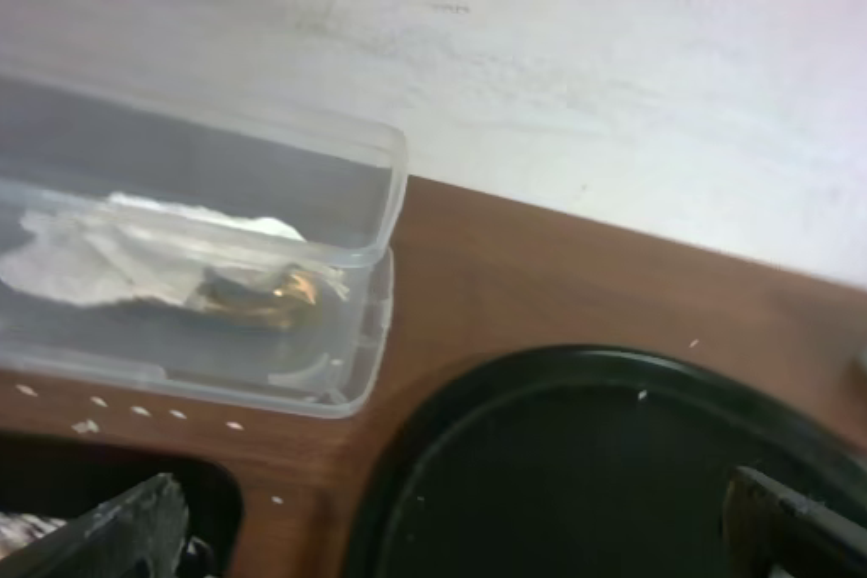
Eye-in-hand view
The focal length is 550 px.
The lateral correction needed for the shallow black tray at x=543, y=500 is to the right.
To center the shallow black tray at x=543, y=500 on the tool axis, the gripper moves 4.4 cm to the right and 14.8 cm down.
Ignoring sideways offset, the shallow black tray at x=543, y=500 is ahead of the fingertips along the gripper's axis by 14.5 cm.
